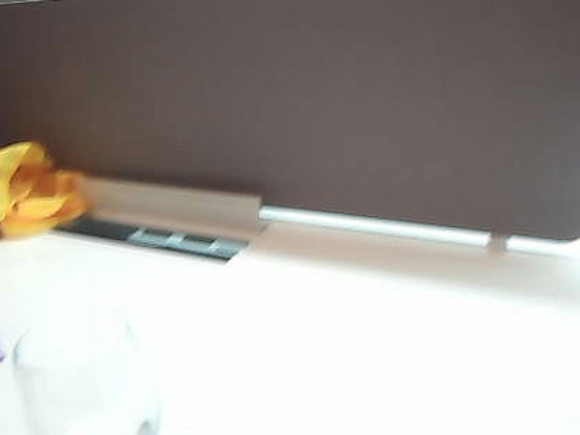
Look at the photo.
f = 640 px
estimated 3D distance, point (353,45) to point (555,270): 35 centimeters
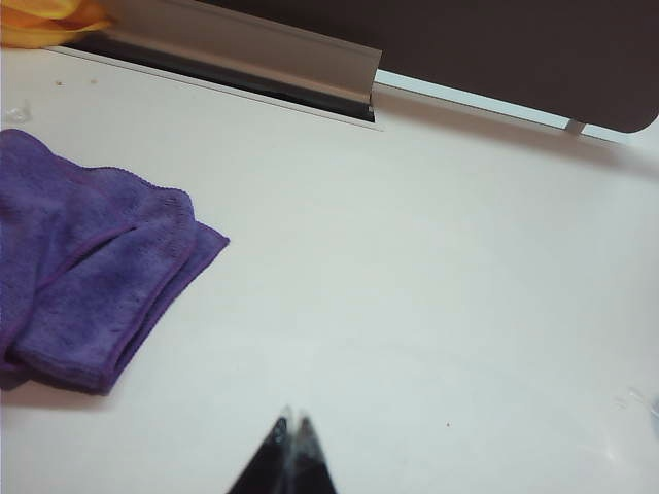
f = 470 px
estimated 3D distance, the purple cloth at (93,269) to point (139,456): 11 centimeters
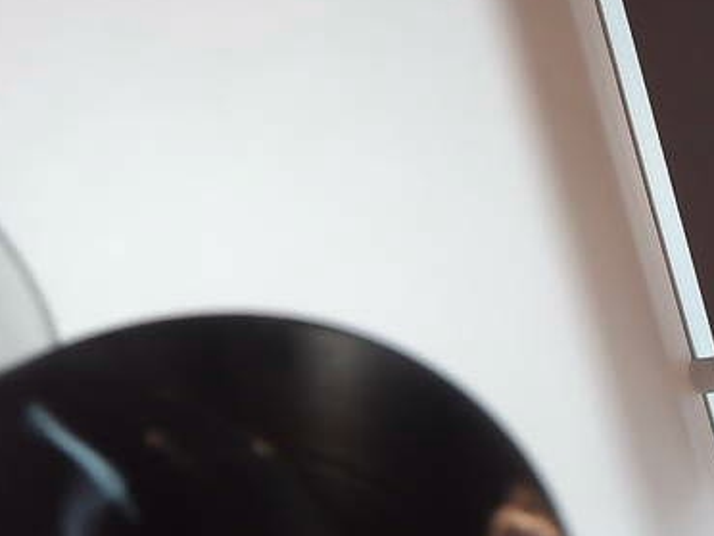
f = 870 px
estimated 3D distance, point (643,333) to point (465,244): 17 centimeters
